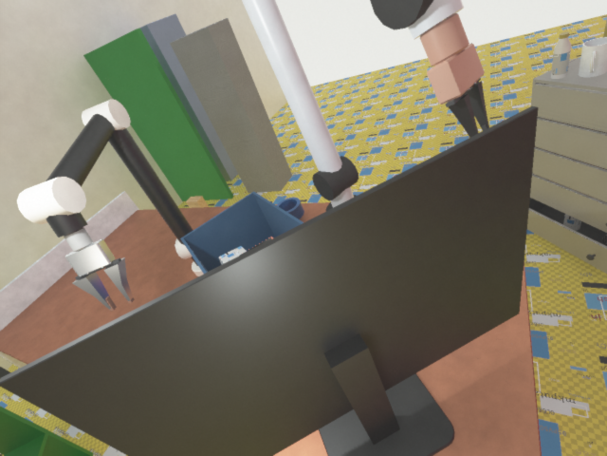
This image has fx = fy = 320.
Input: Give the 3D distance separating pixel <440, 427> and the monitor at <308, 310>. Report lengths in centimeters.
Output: Approximately 37.7 cm.
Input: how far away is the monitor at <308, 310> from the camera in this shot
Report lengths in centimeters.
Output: Close to 39.0 cm.
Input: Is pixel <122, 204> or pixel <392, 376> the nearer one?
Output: It looks like pixel <392, 376> is nearer.
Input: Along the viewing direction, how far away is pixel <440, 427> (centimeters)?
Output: It's roughly 56.0 cm from the lens.
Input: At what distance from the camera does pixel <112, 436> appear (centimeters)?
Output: That's 38.4 cm.
